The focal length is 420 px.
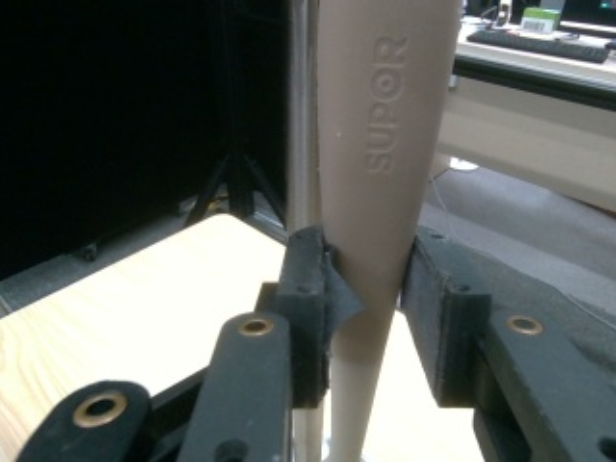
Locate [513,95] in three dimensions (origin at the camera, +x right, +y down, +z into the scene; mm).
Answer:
(742, -491, 1475)

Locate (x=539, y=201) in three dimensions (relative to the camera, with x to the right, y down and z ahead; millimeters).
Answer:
(1249, -161, 2190)

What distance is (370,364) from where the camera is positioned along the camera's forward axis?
0.120 metres

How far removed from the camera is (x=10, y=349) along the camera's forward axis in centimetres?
47.9

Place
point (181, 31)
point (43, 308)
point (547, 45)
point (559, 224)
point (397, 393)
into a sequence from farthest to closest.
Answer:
point (559, 224)
point (547, 45)
point (181, 31)
point (43, 308)
point (397, 393)

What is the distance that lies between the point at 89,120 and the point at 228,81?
0.449m

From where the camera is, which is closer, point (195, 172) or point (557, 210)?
point (195, 172)

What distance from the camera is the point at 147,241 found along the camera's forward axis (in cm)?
173.8

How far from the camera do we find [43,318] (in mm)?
516

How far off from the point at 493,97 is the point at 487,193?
83.1 centimetres

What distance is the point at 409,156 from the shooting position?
0.267 ft

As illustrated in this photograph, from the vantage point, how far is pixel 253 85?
1507 mm

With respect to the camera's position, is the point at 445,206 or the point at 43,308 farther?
the point at 445,206

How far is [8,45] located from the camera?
107.3 cm

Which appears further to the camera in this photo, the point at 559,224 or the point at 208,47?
the point at 559,224

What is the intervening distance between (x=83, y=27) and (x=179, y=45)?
28.2 cm

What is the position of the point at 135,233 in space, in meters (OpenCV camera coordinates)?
(-0.723, 0.012, 1.792)

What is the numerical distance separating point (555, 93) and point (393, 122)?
110.4 centimetres

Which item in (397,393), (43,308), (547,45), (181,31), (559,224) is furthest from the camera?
(559,224)

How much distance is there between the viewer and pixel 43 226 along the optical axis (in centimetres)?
136.5

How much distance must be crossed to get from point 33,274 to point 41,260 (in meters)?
0.164

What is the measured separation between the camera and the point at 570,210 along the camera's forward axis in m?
2.113

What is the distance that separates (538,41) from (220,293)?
1716 mm
